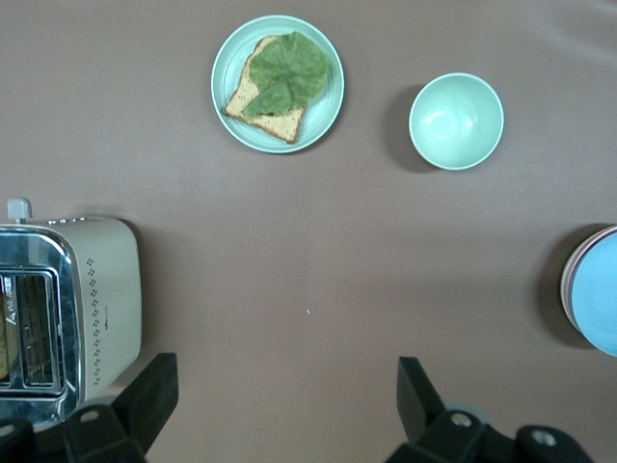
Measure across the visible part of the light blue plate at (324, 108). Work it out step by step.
Actual span ~ 19.8 cm
Edge pixels: (211, 84), (343, 84)
Span in pixels = 343 - 211 = 132 px
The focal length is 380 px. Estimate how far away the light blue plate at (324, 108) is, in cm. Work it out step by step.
Distance = focal length * actual span / span in pixels = 380 * 19.8 / 132 = 57.0 cm
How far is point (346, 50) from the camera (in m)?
0.569
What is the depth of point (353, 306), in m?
0.613
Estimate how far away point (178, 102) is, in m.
0.579
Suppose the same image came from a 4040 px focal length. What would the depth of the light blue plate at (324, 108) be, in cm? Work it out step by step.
Distance = focal length * actual span / span in pixels = 4040 * 19.8 / 132 = 606.0 cm
